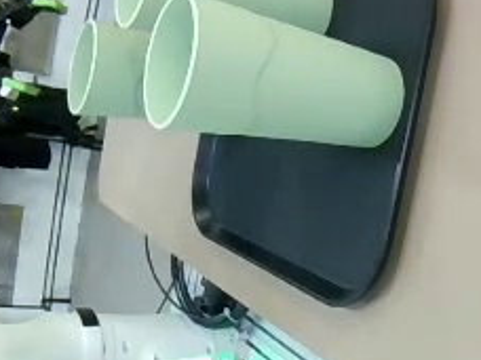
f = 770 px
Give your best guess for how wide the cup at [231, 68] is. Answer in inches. 2.9 in
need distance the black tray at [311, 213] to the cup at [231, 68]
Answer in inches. 7.6 in
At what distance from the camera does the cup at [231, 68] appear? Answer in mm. 432 mm
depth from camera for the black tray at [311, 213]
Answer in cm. 60.5 cm
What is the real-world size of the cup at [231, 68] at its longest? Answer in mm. 173 mm
